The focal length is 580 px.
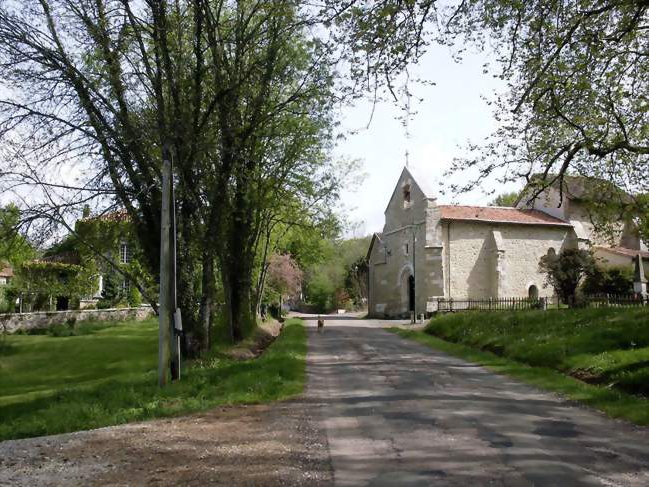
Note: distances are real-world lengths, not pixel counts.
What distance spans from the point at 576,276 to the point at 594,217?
10.5m

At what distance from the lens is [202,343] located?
1742 centimetres

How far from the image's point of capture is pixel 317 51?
11.4 metres

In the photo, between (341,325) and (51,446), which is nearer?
(51,446)

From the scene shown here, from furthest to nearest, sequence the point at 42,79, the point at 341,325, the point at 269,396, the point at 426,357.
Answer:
the point at 341,325
the point at 426,357
the point at 42,79
the point at 269,396

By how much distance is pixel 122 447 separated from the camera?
7310mm

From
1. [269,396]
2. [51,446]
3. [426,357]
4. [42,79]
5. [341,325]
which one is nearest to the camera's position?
[51,446]

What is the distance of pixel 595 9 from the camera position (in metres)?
12.2

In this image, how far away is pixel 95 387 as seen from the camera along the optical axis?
1492 cm

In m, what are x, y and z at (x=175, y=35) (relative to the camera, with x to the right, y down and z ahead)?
(-4.22, -5.89, 16.34)

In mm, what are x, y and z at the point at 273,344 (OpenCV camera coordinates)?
(-2047, 4051, 23139)

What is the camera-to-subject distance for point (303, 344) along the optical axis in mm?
22640

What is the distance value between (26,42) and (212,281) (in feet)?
26.5

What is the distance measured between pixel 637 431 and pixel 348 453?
437 cm

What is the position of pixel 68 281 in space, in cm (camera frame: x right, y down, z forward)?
(-1779, 264, 4008)

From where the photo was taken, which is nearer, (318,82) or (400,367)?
(400,367)

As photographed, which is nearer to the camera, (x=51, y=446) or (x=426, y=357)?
(x=51, y=446)

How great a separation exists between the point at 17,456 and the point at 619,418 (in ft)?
28.5

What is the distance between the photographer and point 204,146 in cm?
1626

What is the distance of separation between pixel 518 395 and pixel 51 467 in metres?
8.39

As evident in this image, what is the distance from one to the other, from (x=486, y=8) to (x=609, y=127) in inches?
291

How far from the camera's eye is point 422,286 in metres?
41.5

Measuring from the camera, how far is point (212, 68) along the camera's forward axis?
17.8 m
